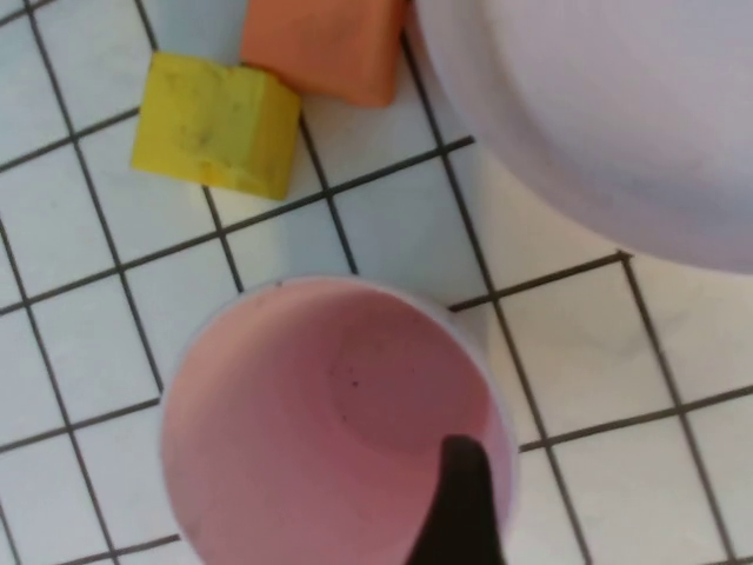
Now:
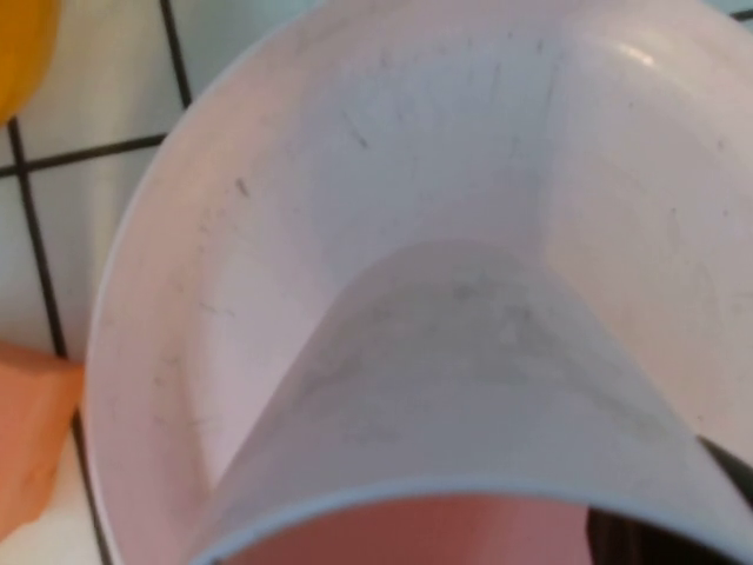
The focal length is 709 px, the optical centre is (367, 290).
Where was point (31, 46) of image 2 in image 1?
out of view
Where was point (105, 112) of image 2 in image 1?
out of view
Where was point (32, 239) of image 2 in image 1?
out of view
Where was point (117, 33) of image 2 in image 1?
out of view
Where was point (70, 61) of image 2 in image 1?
out of view
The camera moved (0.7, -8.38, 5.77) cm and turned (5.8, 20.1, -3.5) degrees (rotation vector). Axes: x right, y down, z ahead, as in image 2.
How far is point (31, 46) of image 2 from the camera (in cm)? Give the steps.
Same point in image 1: out of view, so can't triangulate
Depth ≈ 18.4 cm
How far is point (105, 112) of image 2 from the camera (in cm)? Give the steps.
Same point in image 1: out of view, so can't triangulate
Depth ≈ 19.8 cm
